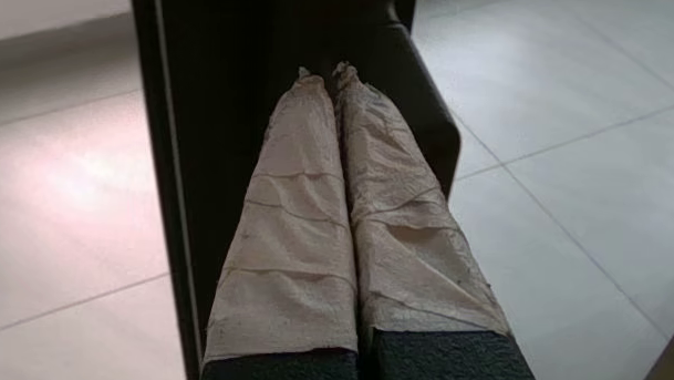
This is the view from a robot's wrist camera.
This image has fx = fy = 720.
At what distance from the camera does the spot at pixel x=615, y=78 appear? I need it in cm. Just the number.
190.2
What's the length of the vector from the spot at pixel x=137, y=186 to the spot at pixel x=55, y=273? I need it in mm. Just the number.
254
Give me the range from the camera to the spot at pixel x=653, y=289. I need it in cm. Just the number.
148.2
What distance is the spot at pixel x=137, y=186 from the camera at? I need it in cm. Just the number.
149.4
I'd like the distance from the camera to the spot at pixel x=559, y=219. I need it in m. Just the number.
1.574
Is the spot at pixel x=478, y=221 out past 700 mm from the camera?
Yes
